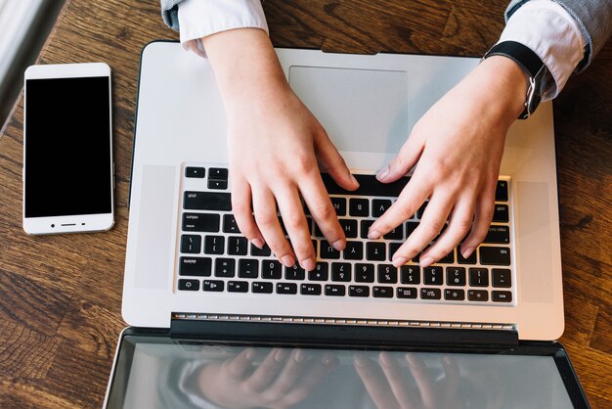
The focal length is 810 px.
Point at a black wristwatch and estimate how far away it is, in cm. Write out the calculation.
Location: (528, 67)
Edge pixels: (509, 41), (539, 104)
Size in pixels = sqrt((539 - 509)^2 + (104 - 41)^2) = 70 px
Physical size: about 5.8 cm
Distance = focal length * physical size / size in pixels = 810 * 5.8 / 70 = 67.1 cm
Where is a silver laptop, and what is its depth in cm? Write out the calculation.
Location: (341, 285)
Edge pixels: (134, 183), (556, 242)
Size in pixels = sqrt((556 - 134)^2 + (242 - 183)^2) = 426 px
Physical size: about 36.0 cm
Distance = focal length * physical size / size in pixels = 810 * 36.0 / 426 = 68.5 cm
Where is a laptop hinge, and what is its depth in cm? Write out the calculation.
Location: (340, 331)
Edge pixels: (170, 328), (516, 337)
Size in pixels = sqrt((516 - 170)^2 + (337 - 328)^2) = 346 px
Physical size: about 28.8 cm
Distance = focal length * physical size / size in pixels = 810 * 28.8 / 346 = 67.4 cm
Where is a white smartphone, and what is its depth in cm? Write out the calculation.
Location: (68, 149)
Edge pixels: (66, 231), (68, 65)
Size in pixels = sqrt((68 - 66)^2 + (231 - 65)^2) = 166 px
Physical size: about 14.6 cm
Distance = focal length * physical size / size in pixels = 810 * 14.6 / 166 = 71.2 cm
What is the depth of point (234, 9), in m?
0.69
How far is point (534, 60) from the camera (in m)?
0.68
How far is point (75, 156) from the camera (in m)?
0.71
